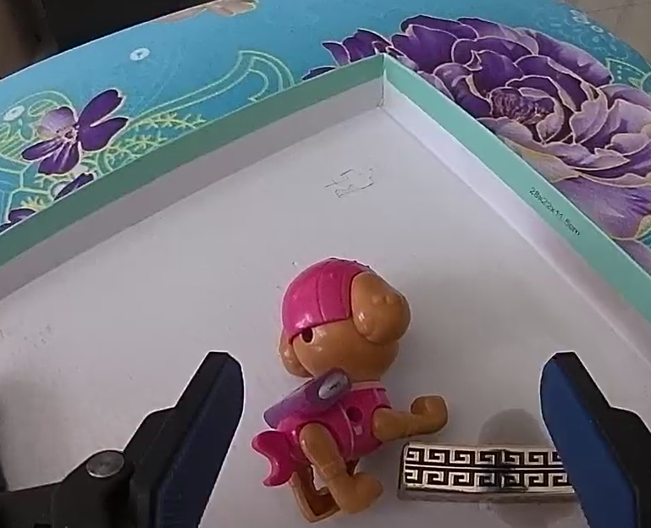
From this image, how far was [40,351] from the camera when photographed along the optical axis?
19.1 centimetres

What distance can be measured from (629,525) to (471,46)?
27.9 centimetres

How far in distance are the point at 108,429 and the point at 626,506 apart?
0.547 feet

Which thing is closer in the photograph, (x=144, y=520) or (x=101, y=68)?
(x=144, y=520)

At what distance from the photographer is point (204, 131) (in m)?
0.216

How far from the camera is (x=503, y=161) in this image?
197mm

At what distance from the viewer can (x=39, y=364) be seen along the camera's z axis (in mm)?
188

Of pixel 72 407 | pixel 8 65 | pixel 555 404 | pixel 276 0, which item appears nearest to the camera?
pixel 555 404

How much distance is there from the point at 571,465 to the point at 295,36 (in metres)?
0.280

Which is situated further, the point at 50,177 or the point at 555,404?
the point at 50,177

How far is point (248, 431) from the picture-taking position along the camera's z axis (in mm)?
169

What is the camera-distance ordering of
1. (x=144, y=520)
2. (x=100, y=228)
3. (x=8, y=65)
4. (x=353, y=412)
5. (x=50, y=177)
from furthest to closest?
(x=8, y=65), (x=50, y=177), (x=100, y=228), (x=353, y=412), (x=144, y=520)

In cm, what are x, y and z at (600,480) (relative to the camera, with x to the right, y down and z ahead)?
(4.5, 3.8, 7.4)

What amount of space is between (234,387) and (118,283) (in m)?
0.119

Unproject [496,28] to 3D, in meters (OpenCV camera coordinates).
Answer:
(0.106, -0.150, 0.293)

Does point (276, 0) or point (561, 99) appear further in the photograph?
point (276, 0)

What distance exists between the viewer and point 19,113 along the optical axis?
27.7 centimetres

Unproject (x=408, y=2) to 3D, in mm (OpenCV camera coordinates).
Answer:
(52, -174, 313)

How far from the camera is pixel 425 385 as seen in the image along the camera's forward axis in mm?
172

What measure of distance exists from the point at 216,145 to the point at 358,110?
2.90 inches

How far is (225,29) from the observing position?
0.995 ft

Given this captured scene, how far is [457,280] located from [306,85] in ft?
0.363

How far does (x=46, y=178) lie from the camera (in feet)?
0.811
